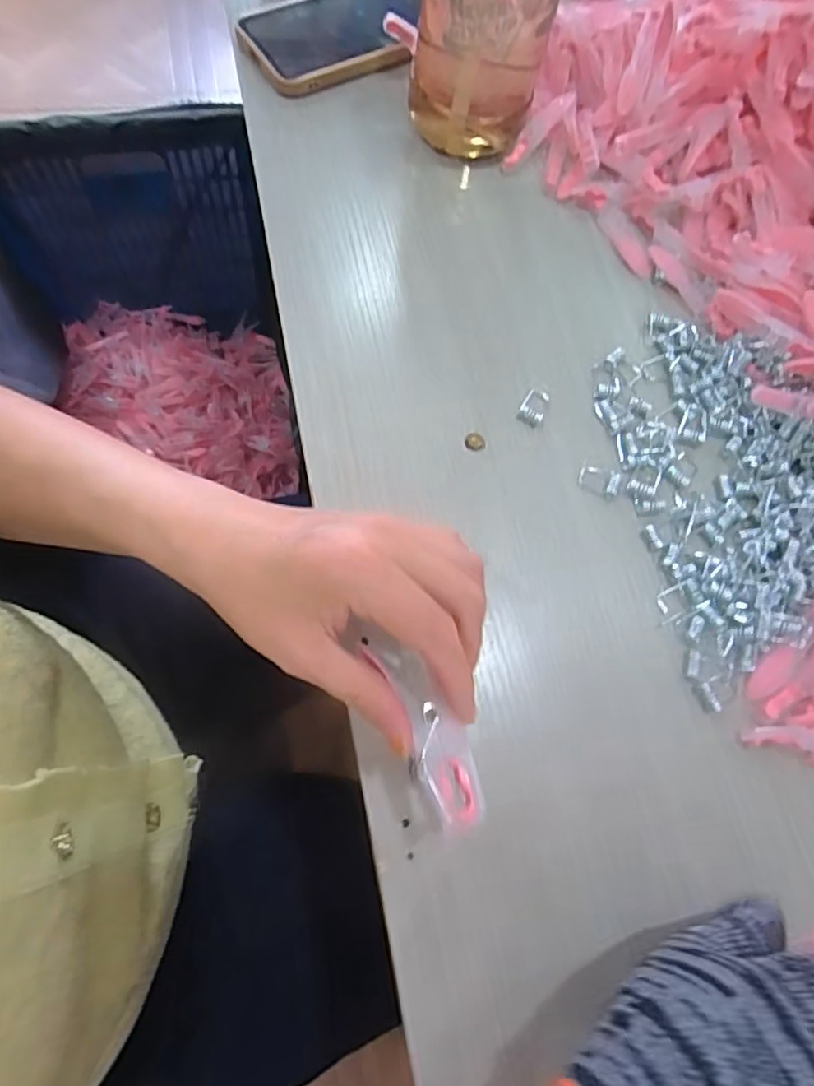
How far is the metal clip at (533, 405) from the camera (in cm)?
34.0
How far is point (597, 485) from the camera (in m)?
0.324
